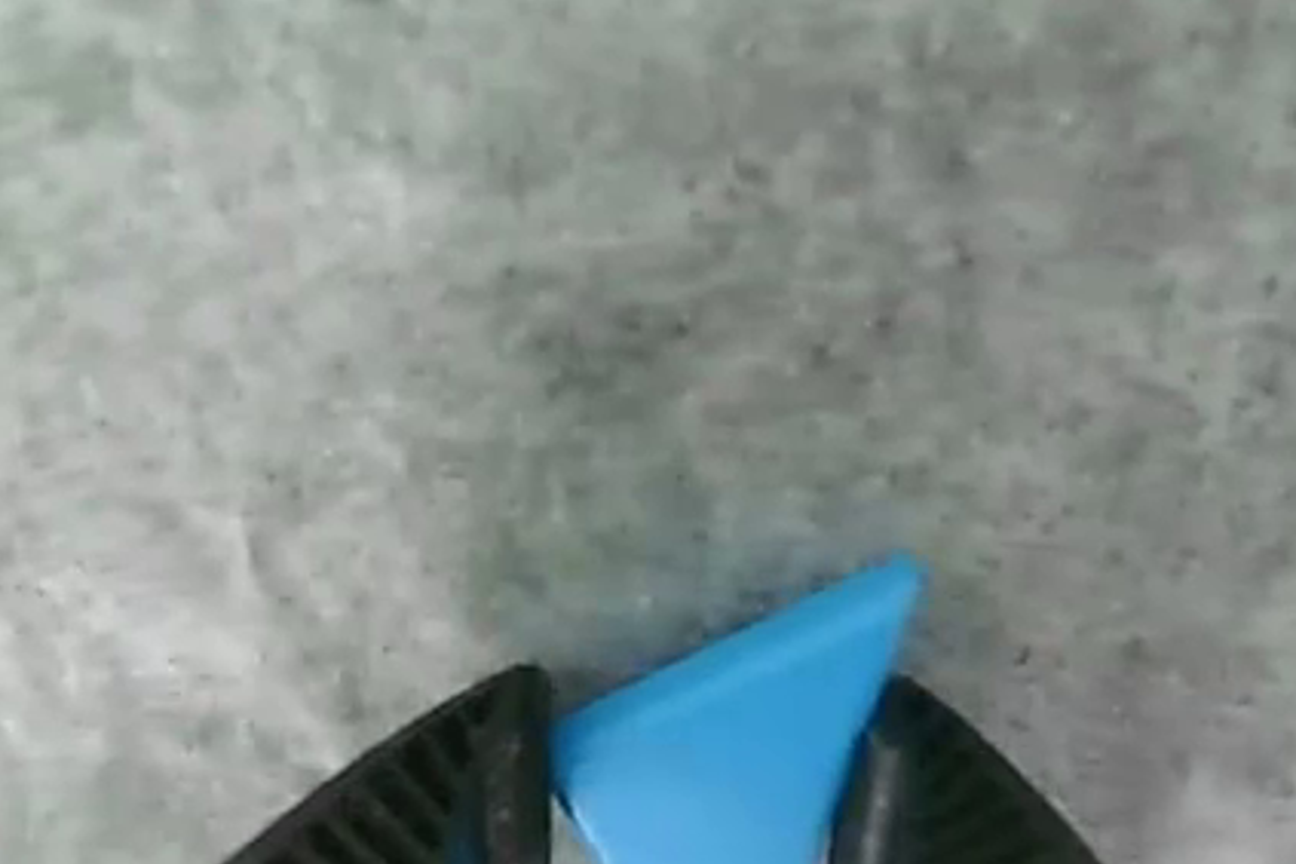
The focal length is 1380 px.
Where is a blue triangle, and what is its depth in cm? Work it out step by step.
Pixel: (742, 742)
Endpoints: (557, 725), (831, 824)
Span in pixels = √((831 − 557)² + (824 − 725)²) = 291 px
Real span ≈ 2.5 cm
Distance from the camera = focal length × real span / span in pixels = 1380 × 2.5 / 291 = 11.9 cm
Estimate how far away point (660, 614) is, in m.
0.115
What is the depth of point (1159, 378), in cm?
10.4
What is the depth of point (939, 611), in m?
0.113
